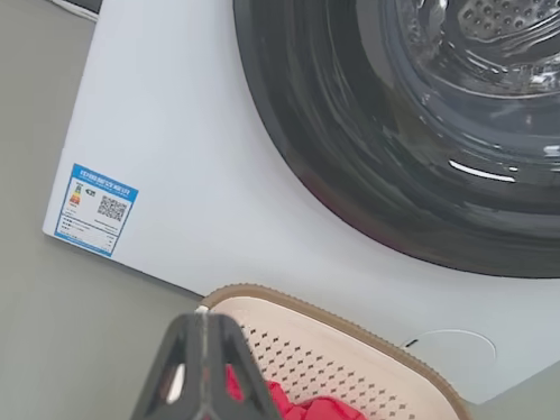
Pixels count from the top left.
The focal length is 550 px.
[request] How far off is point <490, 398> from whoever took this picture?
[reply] Roughly 74.8 centimeters.
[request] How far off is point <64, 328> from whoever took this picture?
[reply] Roughly 55.3 centimeters.
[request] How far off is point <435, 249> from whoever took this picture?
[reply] Roughly 52.5 centimeters.
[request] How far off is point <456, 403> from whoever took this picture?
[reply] Roughly 54.6 centimeters.
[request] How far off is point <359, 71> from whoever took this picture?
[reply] Roughly 44.3 centimeters.
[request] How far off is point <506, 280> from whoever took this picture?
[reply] Roughly 60.0 centimeters.
